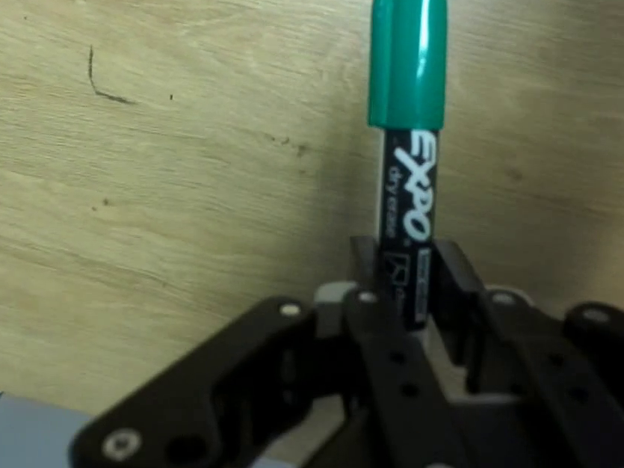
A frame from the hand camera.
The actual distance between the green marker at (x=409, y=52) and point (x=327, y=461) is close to 0.108 m.
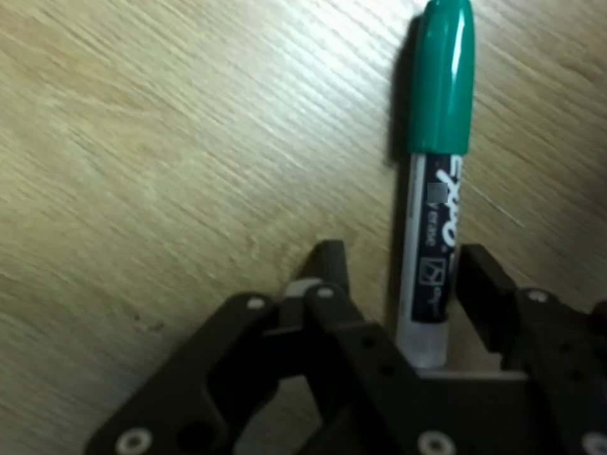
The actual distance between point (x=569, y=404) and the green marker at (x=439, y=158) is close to 0.097 m.
